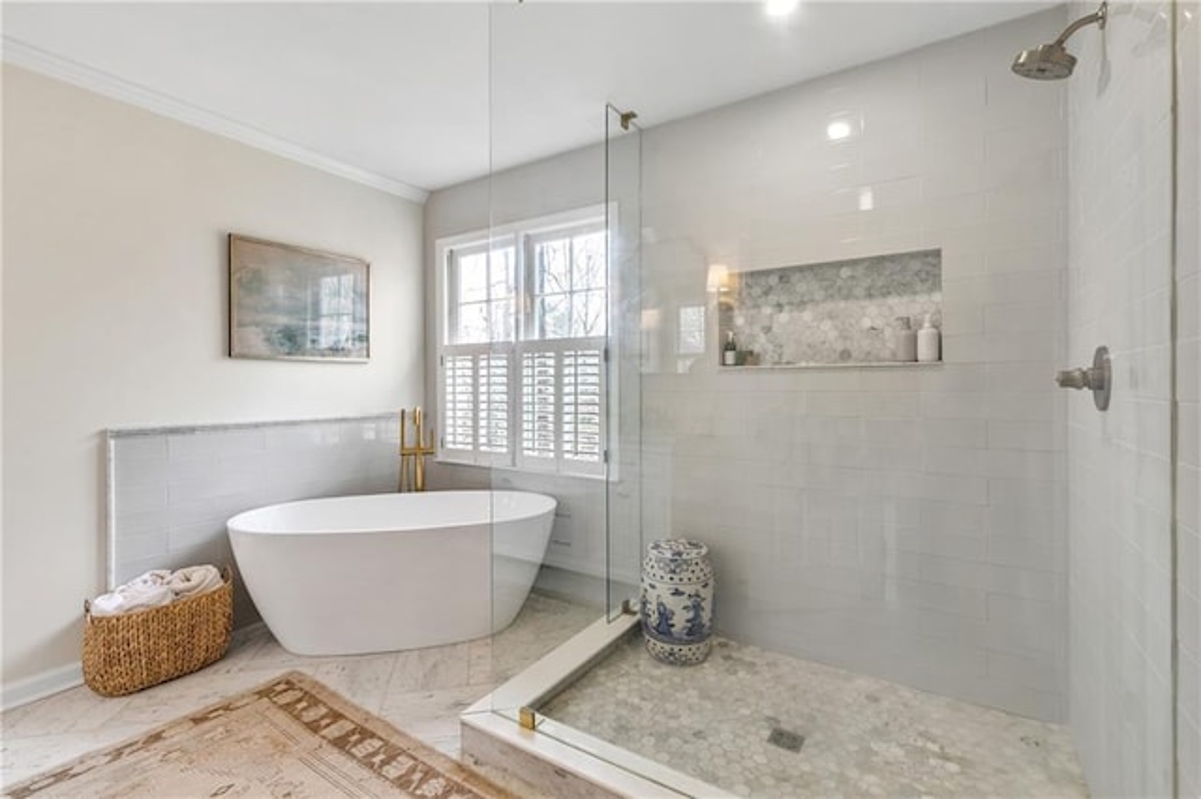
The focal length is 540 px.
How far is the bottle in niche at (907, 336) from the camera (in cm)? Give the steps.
Endpoints: (906, 316), (906, 362)
True size ≈ 17.0 cm
Apparent size = 362 − 316 = 46 px
Depth = focal length × true size / apparent size = 540 × 17.0 / 46 = 199.6 cm
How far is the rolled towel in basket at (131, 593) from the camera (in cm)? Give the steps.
Endpoints: (89, 606), (170, 587)
True size ≈ 34.3 cm
Apparent size = √((170 − 89)² + (606 − 587)²) = 83 px
Depth = focal length × true size / apparent size = 540 × 34.3 / 83 = 223.2 cm
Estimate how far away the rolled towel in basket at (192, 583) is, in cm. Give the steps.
Endpoints: (168, 585), (221, 574)
True size ≈ 24.2 cm
Apparent size = √((221 − 168)² + (585 − 574)²) = 54 px
Depth = focal length × true size / apparent size = 540 × 24.2 / 54 = 242.0 cm
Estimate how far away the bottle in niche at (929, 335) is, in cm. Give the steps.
Endpoints: (929, 314), (929, 363)
True size ≈ 17.6 cm
Apparent size = 363 − 314 = 49 px
Depth = focal length × true size / apparent size = 540 × 17.6 / 49 = 194.0 cm
